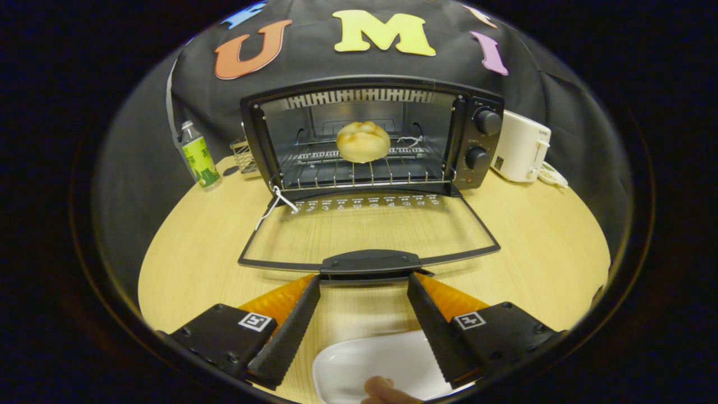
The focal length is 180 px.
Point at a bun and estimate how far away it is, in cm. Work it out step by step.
Location: (362, 138)
Edge pixels: (336, 142), (390, 142)
Size in pixels = 390 - 336 = 54 px
Real size ~ 6.3 cm
Distance = focal length * real size / size in pixels = 180 * 6.3 / 54 = 21.0 cm
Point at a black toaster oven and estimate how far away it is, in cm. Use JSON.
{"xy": [440, 116], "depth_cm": 21.0}
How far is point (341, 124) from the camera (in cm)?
35.9
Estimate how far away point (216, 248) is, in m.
0.20
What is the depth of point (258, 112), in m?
0.15
